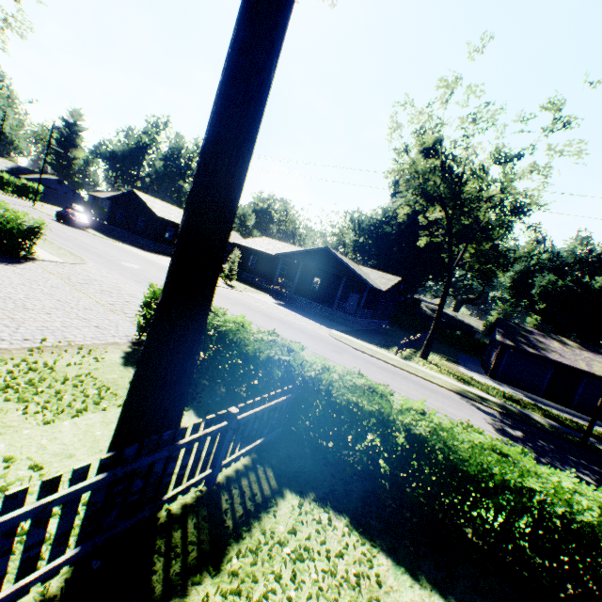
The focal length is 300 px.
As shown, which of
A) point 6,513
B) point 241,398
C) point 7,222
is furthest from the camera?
point 7,222

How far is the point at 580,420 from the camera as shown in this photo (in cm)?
2139

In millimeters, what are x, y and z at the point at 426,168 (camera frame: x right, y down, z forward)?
(9524, -10023, 22828)

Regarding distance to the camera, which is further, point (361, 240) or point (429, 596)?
point (361, 240)

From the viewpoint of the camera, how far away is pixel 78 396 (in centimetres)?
570

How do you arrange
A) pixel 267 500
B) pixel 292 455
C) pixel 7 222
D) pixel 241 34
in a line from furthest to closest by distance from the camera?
pixel 7 222
pixel 292 455
pixel 267 500
pixel 241 34

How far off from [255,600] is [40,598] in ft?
6.71

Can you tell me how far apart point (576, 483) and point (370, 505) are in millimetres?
3290

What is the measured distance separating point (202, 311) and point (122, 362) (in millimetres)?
5188

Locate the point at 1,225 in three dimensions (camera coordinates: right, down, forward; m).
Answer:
(-13.43, -3.39, 13.49)

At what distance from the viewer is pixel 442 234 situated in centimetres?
5012

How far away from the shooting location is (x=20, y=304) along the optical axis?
8992 millimetres

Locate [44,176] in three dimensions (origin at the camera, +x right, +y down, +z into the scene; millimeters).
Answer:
(-53276, -25905, 62562)

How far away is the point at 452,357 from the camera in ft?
110

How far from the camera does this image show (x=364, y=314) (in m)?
30.3

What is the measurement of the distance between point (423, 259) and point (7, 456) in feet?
167

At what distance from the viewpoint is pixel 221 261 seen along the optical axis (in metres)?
3.87

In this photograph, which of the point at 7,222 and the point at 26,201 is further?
the point at 26,201

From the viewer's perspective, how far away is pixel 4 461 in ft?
13.0

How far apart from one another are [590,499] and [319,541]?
452cm

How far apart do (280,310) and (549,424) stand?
18.2 metres

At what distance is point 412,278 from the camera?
52.5 meters
